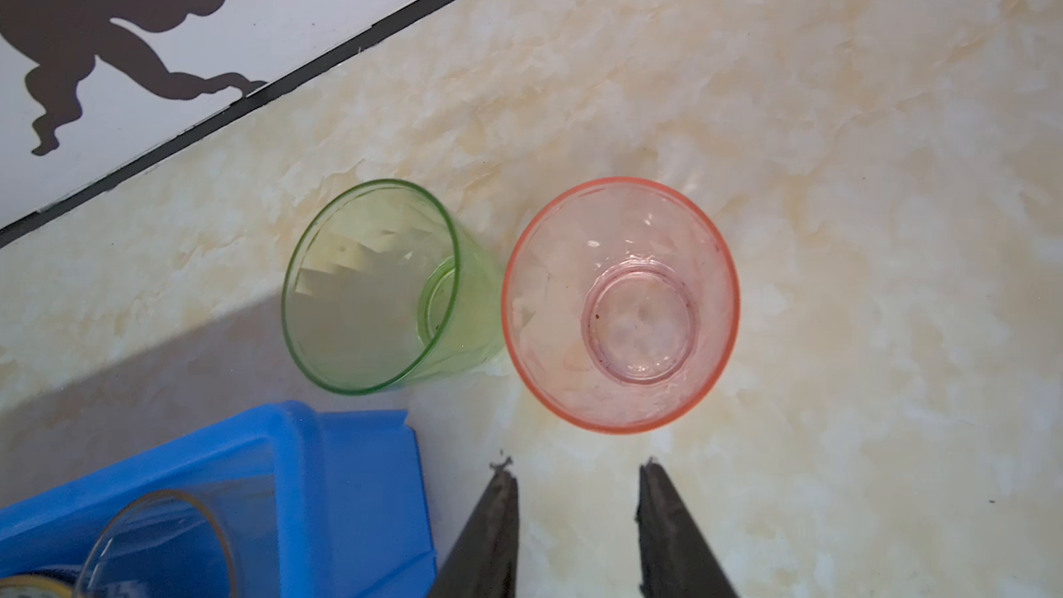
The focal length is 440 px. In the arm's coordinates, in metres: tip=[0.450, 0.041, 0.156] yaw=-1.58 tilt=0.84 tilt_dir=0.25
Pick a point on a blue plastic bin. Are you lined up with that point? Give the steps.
Blue plastic bin: at (353, 524)
Spot straight below the gripper: (647, 439)
Offset right in the picture ≈ -0.114 m
Offset up in the picture ≈ -0.027 m
Picture right, in the arm's axes = (cos(yaw), sin(yaw)) = (cos(-1.58), sin(-1.58)) = (-0.009, -1.000)
Picture up, in the arm's axes = (-sin(yaw), cos(yaw)) = (1.000, -0.009)
Move = offset right × picture right + offset up × picture up = -0.114 × (-0.009, -1.000) + (-0.027) × (1.000, -0.009) = (-0.026, 0.114) m
Target = tip + move = (0.450, 0.041) + (-0.026, 0.114) = (0.424, 0.155) m
Length of the move = √((-0.026)² + 0.114²) = 0.117 m
Lined up (within 0.02 m)? 0.117 ≥ 0.02, so no
